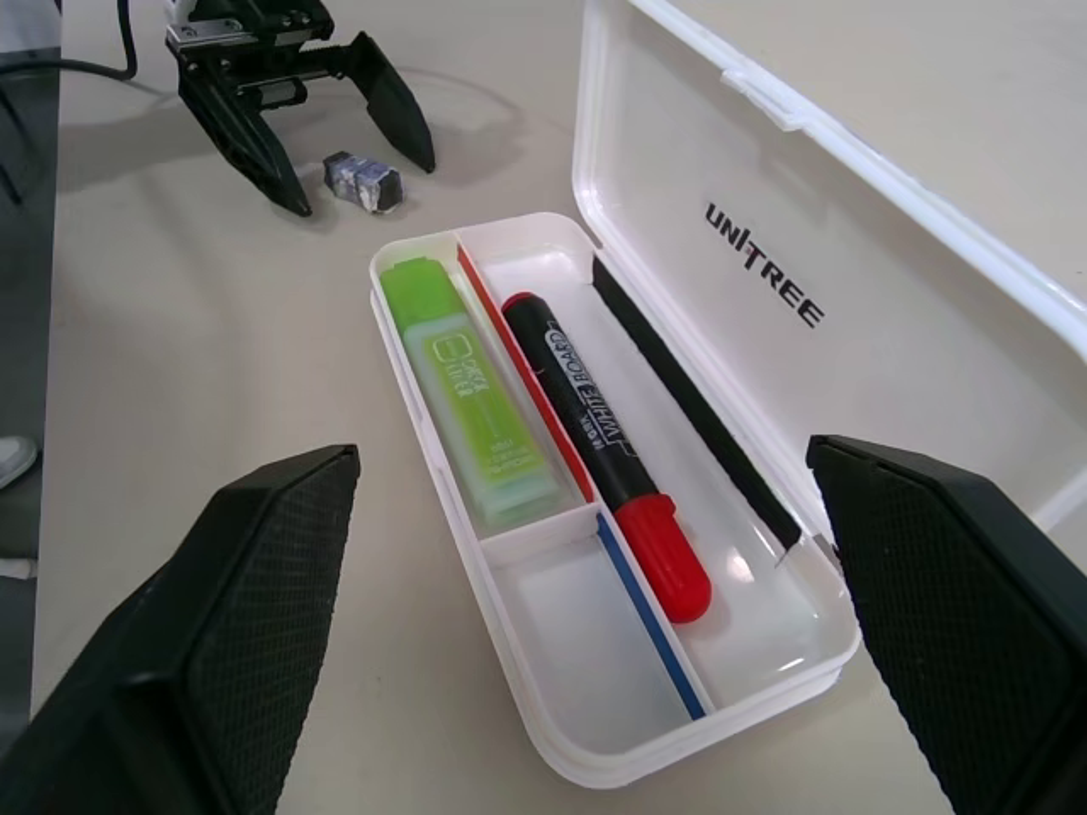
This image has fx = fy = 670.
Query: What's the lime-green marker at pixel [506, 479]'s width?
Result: 0.9 in
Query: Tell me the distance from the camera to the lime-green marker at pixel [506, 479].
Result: 7.6 in
